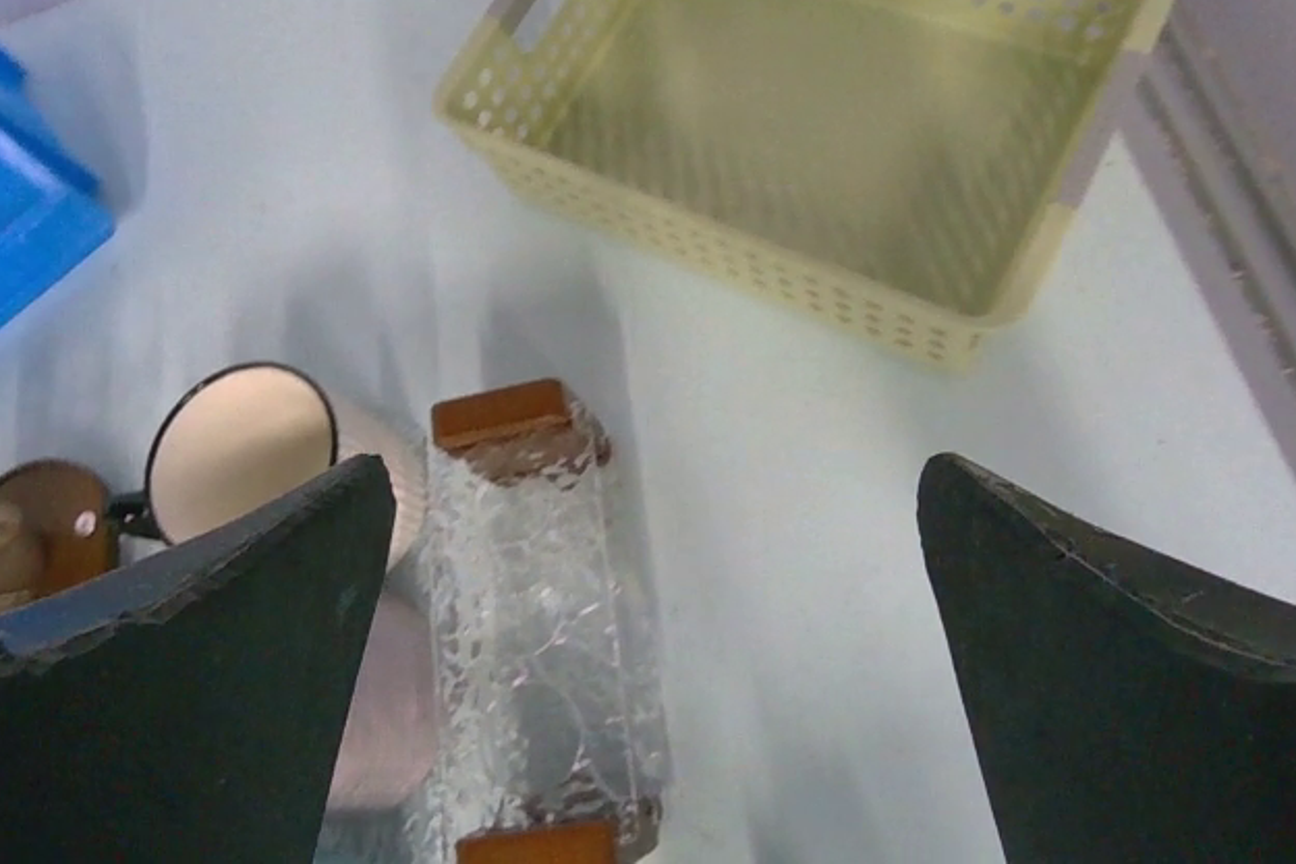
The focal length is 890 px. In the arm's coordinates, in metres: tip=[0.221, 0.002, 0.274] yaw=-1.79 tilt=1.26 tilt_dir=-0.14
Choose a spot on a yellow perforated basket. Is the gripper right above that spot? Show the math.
Yellow perforated basket: pixel (809, 96)
Going straight down, the gripper lands at: (794, 623)
Gap right in the image ≈ 0.024 m
Gap up in the image ≈ 0.272 m
Image right, in the arm's axes = (cos(yaw), sin(yaw)) = (cos(-1.79), sin(-1.79)) = (-0.217, -0.976)
Image up, in the arm's axes = (-sin(yaw), cos(yaw)) = (0.976, -0.217)
Move = gap right * image right + gap up * image up = 0.024 * (-0.217, -0.976) + 0.272 * (0.976, -0.217) = (0.260, -0.082) m
New position = tip + move = (0.221, 0.002) + (0.260, -0.082) = (0.481, -0.080) m
Distance to move = sqrt(0.260^2 + (-0.082)^2) = 0.273 m
Lined up (within 0.02 m)? 0.273 >= 0.02, so no
